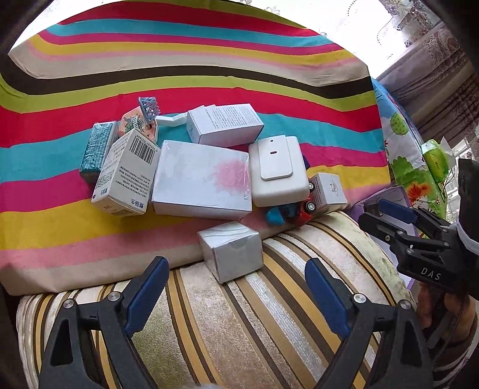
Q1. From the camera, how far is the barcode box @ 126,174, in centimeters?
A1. 12.7 centimeters

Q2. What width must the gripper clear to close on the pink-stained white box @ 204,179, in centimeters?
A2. 8.7 centimeters

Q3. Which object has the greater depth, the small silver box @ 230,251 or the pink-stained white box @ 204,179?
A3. the pink-stained white box

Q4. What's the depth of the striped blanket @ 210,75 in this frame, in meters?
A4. 0.276 meters

